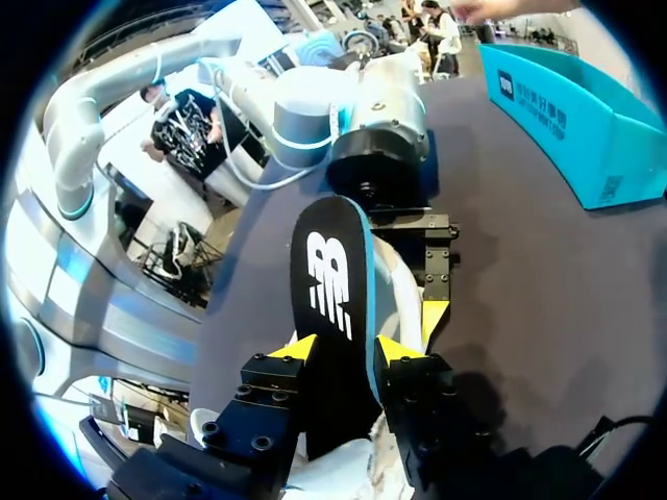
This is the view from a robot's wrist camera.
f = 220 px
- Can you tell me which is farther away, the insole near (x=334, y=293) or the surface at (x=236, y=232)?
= surface at (x=236, y=232)
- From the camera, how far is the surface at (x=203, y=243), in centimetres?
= 204.6
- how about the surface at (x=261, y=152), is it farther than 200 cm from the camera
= yes
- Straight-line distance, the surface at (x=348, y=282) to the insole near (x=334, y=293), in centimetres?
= 1.1
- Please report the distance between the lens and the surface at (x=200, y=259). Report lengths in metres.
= 2.058
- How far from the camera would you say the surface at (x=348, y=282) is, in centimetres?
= 11.0
